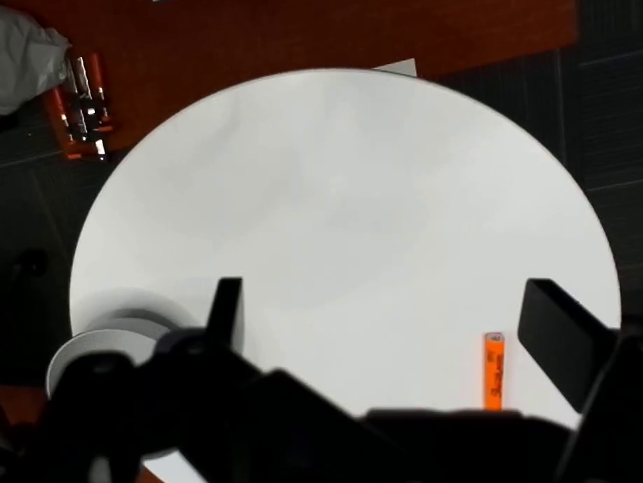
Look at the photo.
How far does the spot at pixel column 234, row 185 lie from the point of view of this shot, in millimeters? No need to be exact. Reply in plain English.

About 514 millimeters.

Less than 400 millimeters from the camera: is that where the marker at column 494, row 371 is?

no

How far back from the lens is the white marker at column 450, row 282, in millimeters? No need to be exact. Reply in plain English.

No white marker in view, so I can't say.

